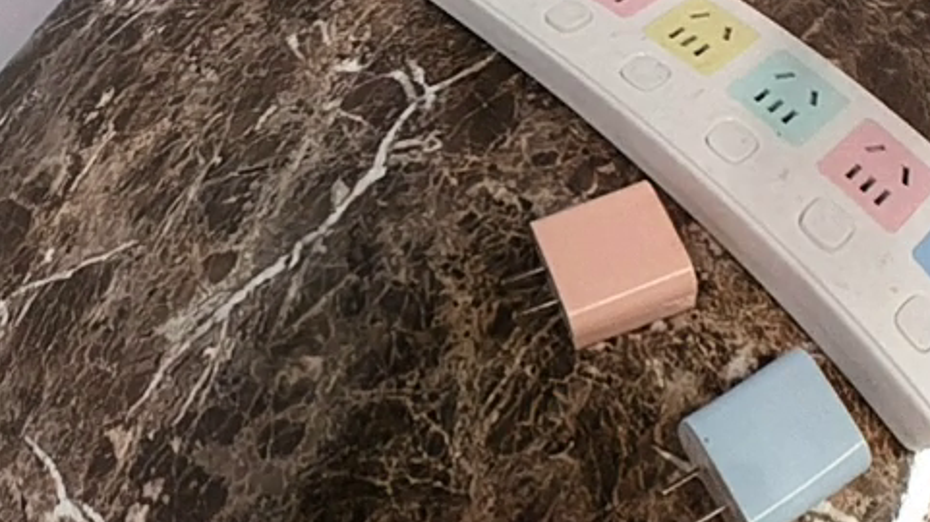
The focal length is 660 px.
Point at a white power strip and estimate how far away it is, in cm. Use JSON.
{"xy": [872, 240], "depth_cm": 16.1}
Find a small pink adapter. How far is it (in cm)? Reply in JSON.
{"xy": [615, 256], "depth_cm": 19.2}
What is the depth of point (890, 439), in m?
0.16
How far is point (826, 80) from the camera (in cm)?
18.5
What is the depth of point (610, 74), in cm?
21.5
